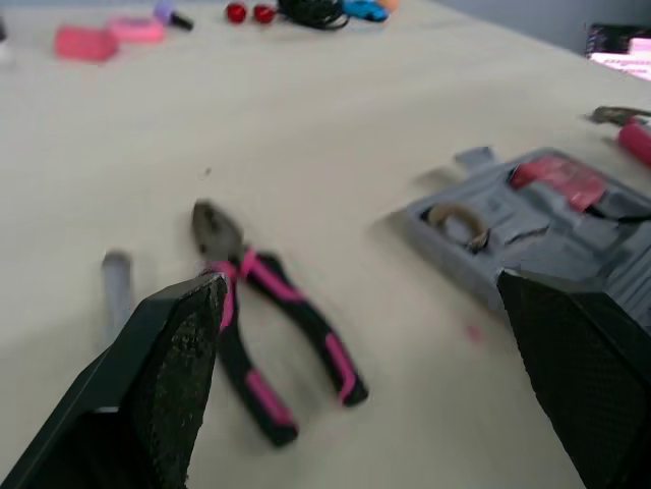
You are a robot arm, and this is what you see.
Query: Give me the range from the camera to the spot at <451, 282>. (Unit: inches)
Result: Around 9.3 inches.
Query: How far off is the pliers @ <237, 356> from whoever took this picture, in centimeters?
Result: Around 17.1 centimeters.
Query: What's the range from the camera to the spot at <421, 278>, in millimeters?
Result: Around 237 millimeters.
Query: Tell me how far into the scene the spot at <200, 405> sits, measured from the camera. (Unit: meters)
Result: Around 0.083 meters.
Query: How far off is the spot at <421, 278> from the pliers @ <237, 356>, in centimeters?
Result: Around 11.8 centimeters.
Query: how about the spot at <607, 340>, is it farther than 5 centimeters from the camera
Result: Yes.
